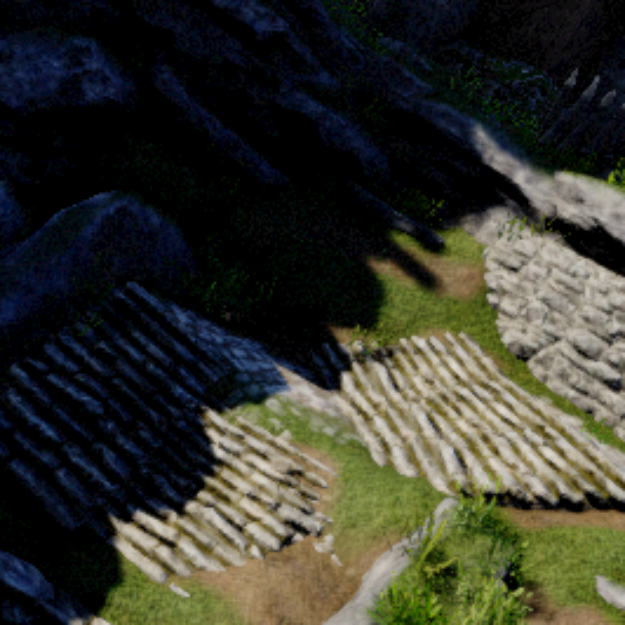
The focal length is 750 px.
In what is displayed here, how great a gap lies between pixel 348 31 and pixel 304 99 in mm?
2318

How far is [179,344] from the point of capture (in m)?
12.0

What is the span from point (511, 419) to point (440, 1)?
1479cm

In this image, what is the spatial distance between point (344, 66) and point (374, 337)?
637cm

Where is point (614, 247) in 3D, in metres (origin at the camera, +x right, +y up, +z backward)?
(6.07, 1.43, -16.78)

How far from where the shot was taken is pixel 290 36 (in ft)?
51.1

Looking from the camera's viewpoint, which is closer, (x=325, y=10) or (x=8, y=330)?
(x=8, y=330)

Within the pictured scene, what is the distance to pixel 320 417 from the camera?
489 inches

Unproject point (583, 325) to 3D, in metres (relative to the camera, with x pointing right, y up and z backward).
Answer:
(5.33, -0.17, -16.45)

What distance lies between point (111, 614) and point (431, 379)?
8.15m

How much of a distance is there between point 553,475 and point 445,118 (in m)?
8.80

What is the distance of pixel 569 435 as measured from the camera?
43.5ft

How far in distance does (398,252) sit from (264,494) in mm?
8379

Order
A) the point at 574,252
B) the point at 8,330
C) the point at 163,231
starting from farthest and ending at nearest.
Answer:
1. the point at 574,252
2. the point at 163,231
3. the point at 8,330

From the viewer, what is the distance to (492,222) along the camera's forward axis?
1776 cm

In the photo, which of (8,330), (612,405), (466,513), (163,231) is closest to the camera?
(466,513)

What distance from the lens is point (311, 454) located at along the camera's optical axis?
36.8 feet

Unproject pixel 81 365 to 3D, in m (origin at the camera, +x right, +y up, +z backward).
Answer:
(-3.48, -0.77, -10.89)

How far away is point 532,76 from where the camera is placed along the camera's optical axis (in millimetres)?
23060

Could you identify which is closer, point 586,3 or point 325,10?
point 325,10

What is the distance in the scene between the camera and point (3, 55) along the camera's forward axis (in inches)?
539

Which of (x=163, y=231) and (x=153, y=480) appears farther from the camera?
(x=163, y=231)

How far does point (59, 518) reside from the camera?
929 cm
